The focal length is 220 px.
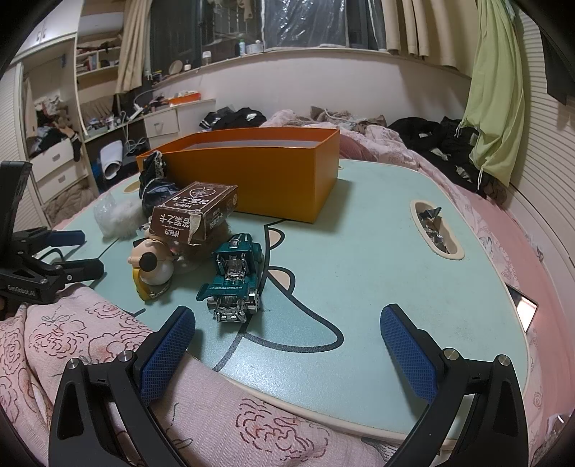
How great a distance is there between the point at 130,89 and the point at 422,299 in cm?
222.0

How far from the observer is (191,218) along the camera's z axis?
122mm

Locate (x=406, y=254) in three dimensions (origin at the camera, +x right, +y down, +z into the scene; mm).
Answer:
(94, 8, 157)

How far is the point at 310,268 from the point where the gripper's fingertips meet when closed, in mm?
34

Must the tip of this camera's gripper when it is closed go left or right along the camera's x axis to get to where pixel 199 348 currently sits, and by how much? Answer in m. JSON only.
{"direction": "left", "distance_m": 0.049}

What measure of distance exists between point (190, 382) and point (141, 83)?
2.182 metres

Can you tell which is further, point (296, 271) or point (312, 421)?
point (296, 271)

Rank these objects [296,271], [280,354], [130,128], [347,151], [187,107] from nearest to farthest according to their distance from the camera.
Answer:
[280,354] < [296,271] < [347,151] < [187,107] < [130,128]

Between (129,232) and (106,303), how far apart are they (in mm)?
110

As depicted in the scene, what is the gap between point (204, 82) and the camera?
4.221 ft

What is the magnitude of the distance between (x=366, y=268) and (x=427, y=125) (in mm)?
1283

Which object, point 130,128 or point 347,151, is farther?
point 130,128

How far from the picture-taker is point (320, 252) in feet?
0.539

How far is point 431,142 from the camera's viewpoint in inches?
35.38

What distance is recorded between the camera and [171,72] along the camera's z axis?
4.269ft

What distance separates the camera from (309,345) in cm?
10.6

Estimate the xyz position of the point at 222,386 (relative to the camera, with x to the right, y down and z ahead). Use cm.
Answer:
(-2.9, 6.4, 8.2)

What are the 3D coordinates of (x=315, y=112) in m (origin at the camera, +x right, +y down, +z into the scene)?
(0.165, -0.773, 1.131)

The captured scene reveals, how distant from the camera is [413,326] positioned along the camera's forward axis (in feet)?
0.263

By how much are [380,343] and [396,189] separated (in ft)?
0.710

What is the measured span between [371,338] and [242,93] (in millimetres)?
1653

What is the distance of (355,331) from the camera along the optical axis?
0.362 ft

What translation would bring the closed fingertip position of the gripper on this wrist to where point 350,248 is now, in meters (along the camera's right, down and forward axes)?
(0.048, -0.034, 0.037)

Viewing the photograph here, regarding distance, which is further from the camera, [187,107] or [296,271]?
[187,107]

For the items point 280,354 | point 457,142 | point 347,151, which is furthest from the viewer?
point 457,142

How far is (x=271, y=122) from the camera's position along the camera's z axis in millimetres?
1113

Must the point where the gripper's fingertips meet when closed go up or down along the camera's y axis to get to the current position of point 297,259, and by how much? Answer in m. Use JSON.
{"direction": "up", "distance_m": 0.026}
